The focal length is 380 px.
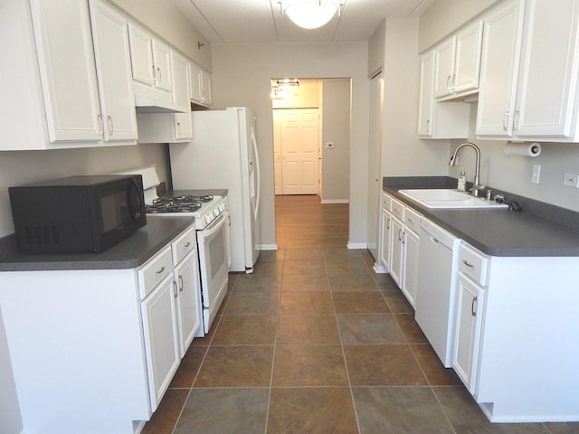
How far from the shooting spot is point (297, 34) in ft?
13.7

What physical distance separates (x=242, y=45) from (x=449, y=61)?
250 cm

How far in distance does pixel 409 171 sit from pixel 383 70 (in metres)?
1.04

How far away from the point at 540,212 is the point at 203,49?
3559mm

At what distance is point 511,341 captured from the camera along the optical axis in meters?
1.85

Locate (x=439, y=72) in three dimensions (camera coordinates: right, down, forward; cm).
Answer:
(126, -122, 320)

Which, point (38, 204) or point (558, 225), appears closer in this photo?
point (38, 204)

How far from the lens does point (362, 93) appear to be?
15.0 ft

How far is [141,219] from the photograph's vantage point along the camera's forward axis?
2.18 meters

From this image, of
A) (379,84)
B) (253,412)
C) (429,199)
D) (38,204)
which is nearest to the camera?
(38,204)

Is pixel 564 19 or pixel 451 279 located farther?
pixel 451 279

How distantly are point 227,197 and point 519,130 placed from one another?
8.51 ft

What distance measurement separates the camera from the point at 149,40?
2695mm

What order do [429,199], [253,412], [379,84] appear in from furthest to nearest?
[379,84] → [429,199] → [253,412]

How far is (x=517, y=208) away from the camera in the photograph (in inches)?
101

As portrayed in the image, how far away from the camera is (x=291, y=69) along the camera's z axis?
180 inches

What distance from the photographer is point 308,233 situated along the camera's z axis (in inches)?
225

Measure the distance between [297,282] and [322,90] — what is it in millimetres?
5167

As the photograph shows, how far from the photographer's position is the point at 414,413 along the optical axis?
2.00 meters

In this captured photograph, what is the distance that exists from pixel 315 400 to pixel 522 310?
1.17 metres

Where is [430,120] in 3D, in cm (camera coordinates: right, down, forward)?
(126, -86, 340)

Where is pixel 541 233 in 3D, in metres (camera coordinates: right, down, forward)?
(1.31, 0.09, 1.97)

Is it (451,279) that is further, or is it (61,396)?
(451,279)
